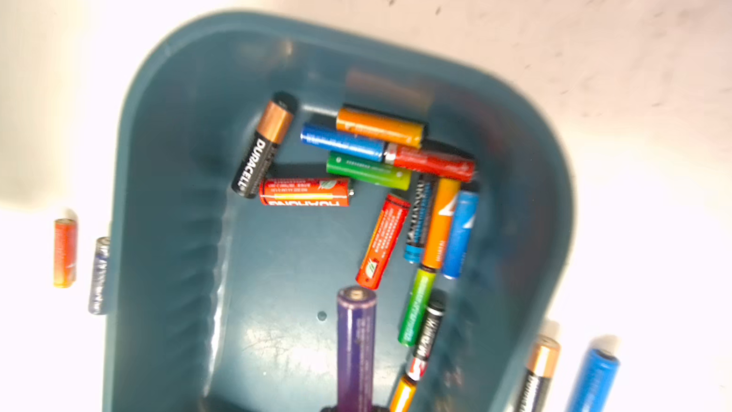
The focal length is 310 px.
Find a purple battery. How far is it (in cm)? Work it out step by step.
Pixel: (356, 351)
Edge pixels: (337, 366), (373, 367)
Size in the image = sqrt((373 - 337)**2 + (367 - 366)**2) = 36 px
Real size ~ 1.0 cm
Distance = focal length * real size / size in the image = 310 * 1.0 / 36 = 8.6 cm
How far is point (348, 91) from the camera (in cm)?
14.7
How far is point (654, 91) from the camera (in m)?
0.142
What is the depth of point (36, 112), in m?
0.181
